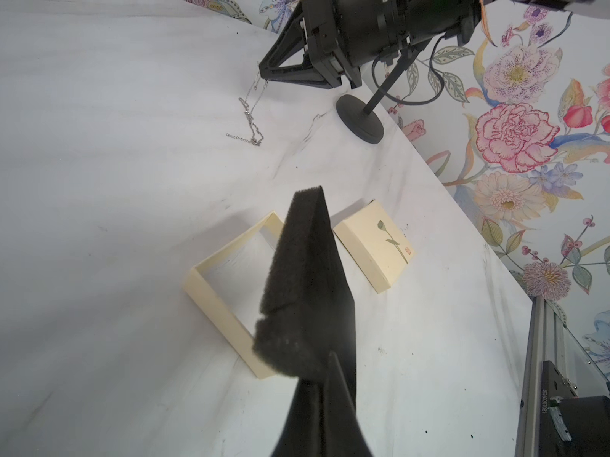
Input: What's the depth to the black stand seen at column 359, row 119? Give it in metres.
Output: 0.470
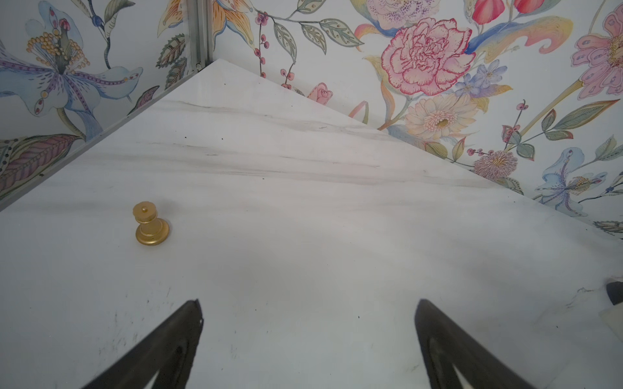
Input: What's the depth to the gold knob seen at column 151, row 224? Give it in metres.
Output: 0.215
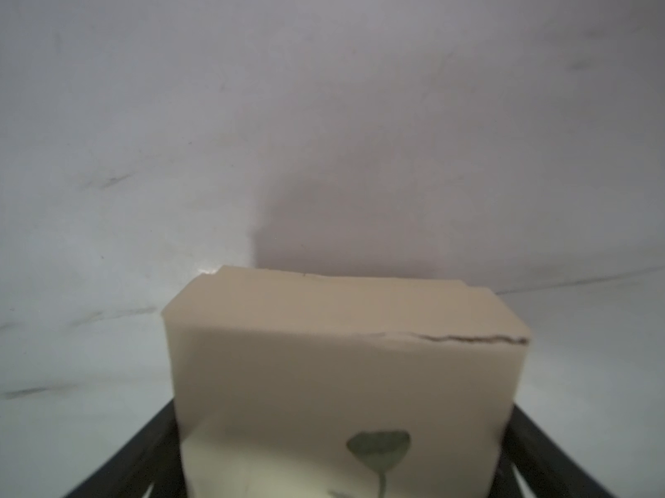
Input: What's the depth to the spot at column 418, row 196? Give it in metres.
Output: 0.096
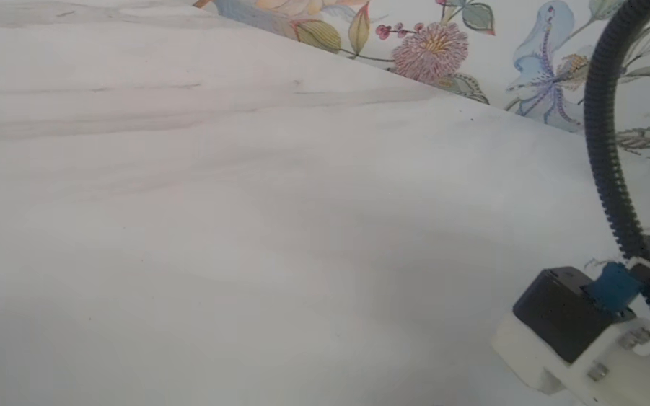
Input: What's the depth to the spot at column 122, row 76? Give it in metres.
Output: 0.371
